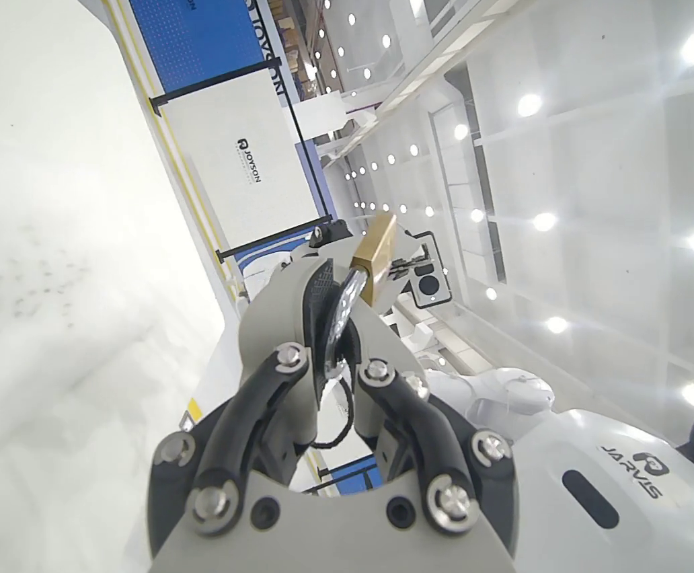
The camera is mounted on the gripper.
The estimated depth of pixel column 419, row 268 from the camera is 0.29 m.
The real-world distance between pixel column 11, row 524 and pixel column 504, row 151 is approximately 5.77 m.
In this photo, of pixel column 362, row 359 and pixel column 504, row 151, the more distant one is pixel column 504, row 151.
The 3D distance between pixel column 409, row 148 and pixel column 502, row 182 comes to 2.19 m.
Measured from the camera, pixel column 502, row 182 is 5.08 m away.
